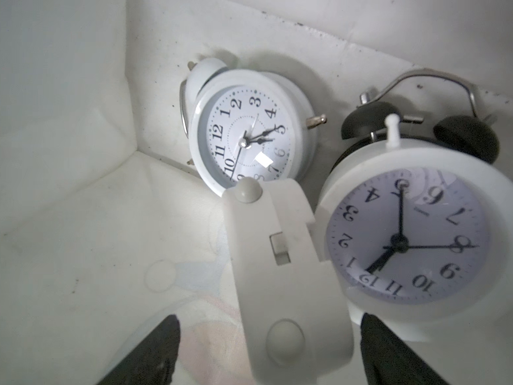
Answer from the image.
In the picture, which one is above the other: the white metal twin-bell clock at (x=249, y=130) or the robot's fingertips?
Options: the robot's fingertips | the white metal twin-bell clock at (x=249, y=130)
the white metal twin-bell clock at (x=249, y=130)
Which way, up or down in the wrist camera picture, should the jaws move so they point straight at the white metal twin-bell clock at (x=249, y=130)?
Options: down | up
up
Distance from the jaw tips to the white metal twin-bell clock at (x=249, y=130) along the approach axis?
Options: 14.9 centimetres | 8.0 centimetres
8.0 centimetres
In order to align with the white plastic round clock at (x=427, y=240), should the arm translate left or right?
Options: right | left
right
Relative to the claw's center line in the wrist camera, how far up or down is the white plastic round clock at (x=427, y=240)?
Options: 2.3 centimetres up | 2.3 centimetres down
2.3 centimetres up
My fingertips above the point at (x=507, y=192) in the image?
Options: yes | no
no
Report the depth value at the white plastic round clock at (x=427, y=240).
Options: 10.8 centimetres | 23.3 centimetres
10.8 centimetres
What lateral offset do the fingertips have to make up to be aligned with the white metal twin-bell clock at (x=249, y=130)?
1.9 centimetres left
